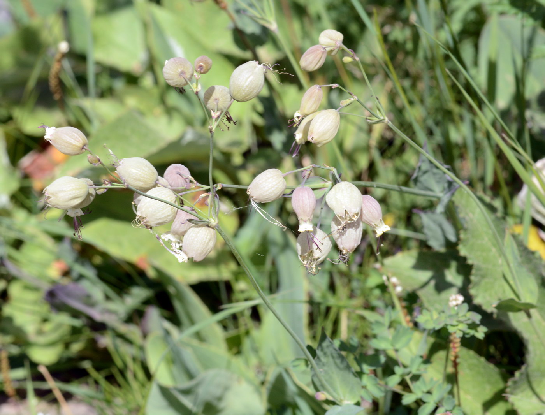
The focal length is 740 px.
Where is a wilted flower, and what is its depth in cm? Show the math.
Location: (69, 193)
Endpoints: (45, 195), (95, 190)
Apparent size = sqrt((95 - 45)^2 + (195 - 190)^2) = 50 px
Physical size ≈ 1.6 cm
Depth = focal length * physical size / apparent size = 740 * 1.6 / 50 = 23.7 cm
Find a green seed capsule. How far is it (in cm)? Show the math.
Location: (66, 139)
Endpoints: (45, 132), (87, 147)
Apparent size = sqrt((87 - 45)^2 + (147 - 132)^2) = 45 px
Physical size ≈ 1.5 cm
Depth = focal length * physical size / apparent size = 740 * 1.5 / 45 = 24.7 cm
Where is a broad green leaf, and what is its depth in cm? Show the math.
Location: (482, 254)
Endpoints: (465, 192), (493, 310)
Apparent size = sqrt((493 - 465)^2 + (310 - 192)^2) = 121 px
Physical size ≈ 5.6 cm
Depth = focal length * physical size / apparent size = 740 * 5.6 / 121 = 34.2 cm
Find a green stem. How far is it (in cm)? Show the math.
Location: (277, 314)
Endpoints: (217, 224), (338, 401)
Apparent size = sqrt((338 - 217)^2 + (401 - 224)^2) = 214 px
Physical size ≈ 7.5 cm
Depth = focal length * physical size / apparent size = 740 * 7.5 / 214 = 25.9 cm
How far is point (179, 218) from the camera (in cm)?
26.4
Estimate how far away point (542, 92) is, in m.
0.449
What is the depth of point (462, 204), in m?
0.352
